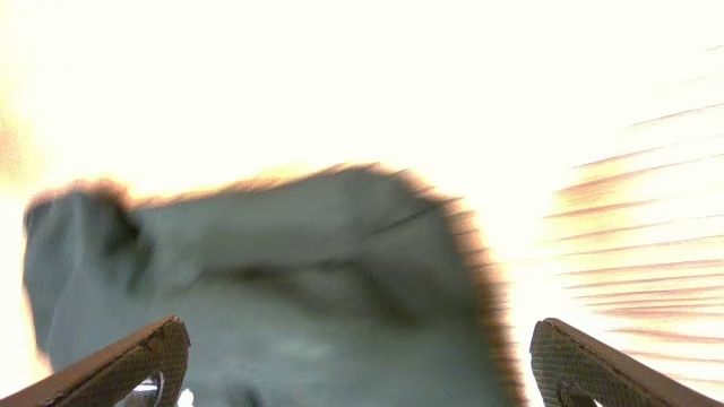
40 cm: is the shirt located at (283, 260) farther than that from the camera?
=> no
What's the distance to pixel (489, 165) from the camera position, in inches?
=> It's about 6.8 in away.
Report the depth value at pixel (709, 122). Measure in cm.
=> Somewhere near 13.4 cm.
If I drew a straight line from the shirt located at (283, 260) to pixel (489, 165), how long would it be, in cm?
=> I'd say 14.0 cm.
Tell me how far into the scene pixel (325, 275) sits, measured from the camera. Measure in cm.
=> 22.5 cm or so.
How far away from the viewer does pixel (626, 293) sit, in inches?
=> It's 6.1 in away.
